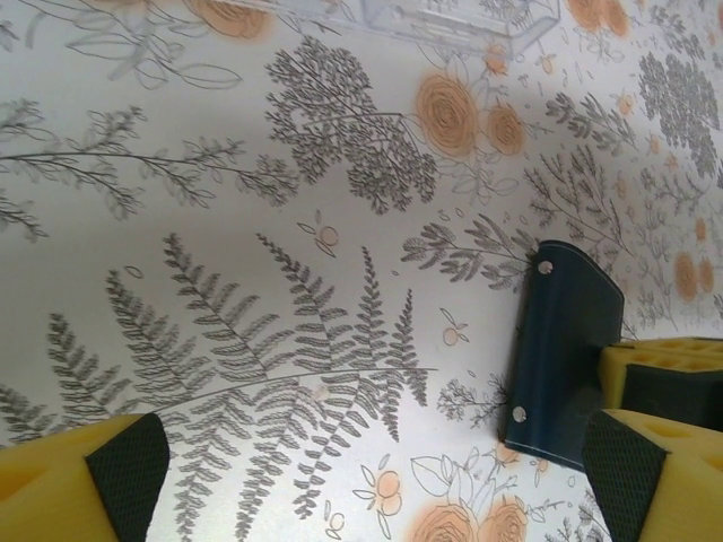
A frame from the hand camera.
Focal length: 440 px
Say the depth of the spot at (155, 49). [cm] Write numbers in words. Fourteen centimetres
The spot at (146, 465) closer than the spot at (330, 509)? Yes
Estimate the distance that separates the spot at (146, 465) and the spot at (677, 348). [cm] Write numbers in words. Twenty-two centimetres
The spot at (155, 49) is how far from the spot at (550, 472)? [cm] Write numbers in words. Twenty-six centimetres
